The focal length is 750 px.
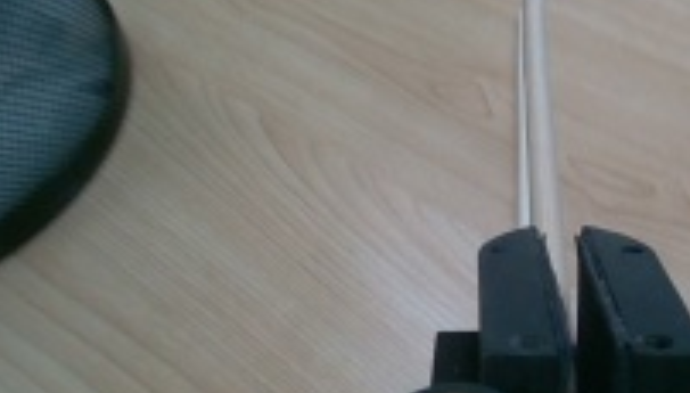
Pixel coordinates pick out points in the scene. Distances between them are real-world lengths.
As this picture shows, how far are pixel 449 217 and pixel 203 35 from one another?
15.6cm

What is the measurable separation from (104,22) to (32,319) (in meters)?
0.128

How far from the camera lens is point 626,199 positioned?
0.269 meters

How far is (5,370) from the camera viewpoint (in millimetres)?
292

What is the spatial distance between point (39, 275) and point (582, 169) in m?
0.214

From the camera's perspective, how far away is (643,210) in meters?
0.265

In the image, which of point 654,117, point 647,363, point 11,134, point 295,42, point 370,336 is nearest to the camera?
point 647,363

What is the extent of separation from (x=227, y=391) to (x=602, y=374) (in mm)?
205

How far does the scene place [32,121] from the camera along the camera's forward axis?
0.313 meters

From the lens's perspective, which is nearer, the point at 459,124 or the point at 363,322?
the point at 363,322

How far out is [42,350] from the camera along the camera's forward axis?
11.54 inches

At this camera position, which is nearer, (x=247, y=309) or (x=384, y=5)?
(x=247, y=309)

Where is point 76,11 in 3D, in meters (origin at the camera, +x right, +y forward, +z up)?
(-0.102, 0.322, 0.071)

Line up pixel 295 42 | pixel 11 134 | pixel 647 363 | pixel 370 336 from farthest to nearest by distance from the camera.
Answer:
pixel 295 42, pixel 11 134, pixel 370 336, pixel 647 363

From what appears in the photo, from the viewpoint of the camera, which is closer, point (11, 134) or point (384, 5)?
point (11, 134)

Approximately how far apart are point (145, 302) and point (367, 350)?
0.289ft

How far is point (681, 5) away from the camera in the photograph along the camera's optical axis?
1.035 feet

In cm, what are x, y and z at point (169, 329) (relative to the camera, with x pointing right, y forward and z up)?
(-6.2, 28.5, -4.9)

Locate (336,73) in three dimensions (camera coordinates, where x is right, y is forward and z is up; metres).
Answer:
(-0.002, 0.337, 0.053)

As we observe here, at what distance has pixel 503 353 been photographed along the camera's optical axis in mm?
73

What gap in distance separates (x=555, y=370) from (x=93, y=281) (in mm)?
260

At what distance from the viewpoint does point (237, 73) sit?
1.148 feet

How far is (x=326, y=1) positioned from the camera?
364 millimetres
